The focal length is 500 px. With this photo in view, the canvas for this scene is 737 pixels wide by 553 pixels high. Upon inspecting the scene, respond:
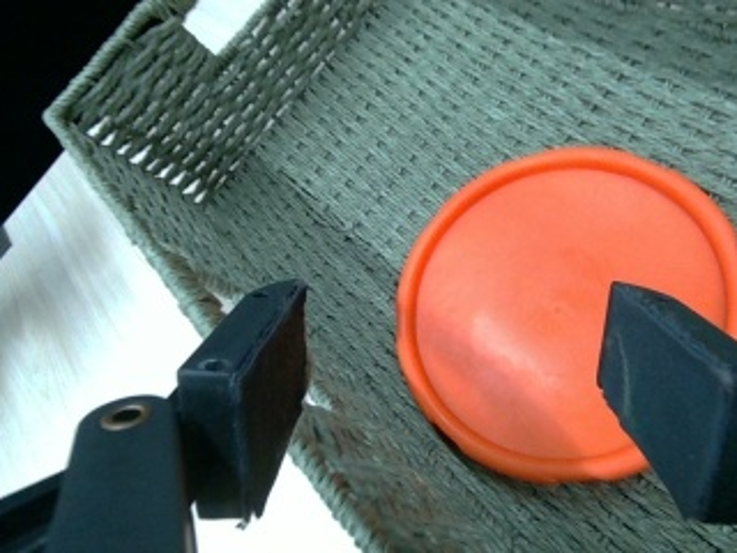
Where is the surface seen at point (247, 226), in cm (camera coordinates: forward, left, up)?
(34.6, 8.1, 3.3)

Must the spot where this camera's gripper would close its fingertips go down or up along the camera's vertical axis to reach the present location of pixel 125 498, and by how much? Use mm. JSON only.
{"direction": "down", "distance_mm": 17}

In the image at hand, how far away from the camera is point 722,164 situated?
217mm

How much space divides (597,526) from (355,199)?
0.213m

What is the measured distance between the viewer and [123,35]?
0.278 metres

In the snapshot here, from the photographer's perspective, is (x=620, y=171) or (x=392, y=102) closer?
(x=620, y=171)

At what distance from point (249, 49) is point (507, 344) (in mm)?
241

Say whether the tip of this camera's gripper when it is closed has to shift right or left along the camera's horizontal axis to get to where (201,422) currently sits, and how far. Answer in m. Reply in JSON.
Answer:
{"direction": "left", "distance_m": 0.040}

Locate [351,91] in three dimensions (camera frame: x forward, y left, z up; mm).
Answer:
(346, 11, 128)

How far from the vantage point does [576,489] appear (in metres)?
0.202

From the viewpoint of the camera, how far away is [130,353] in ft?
1.206

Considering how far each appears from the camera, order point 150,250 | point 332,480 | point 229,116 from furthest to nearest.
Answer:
1. point 229,116
2. point 150,250
3. point 332,480

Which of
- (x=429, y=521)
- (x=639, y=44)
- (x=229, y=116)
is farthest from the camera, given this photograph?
(x=229, y=116)

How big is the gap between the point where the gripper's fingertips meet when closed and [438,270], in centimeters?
13.9

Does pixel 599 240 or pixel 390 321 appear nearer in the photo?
pixel 599 240

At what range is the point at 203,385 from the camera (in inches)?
2.70

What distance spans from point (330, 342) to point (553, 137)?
166 millimetres

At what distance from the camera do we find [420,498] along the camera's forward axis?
0.171 metres

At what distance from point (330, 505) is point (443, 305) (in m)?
0.131

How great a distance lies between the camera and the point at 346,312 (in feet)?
0.940

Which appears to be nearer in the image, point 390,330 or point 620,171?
point 620,171

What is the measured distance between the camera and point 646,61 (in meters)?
0.251

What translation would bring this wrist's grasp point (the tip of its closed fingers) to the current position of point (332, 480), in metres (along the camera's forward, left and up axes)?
(0.021, 0.026, -0.047)

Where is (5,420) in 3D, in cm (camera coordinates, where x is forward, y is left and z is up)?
(40.9, 28.2, -11.2)

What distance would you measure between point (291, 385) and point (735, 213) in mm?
216

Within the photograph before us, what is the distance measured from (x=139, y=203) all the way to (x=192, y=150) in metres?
0.106

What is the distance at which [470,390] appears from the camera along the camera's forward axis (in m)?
0.223
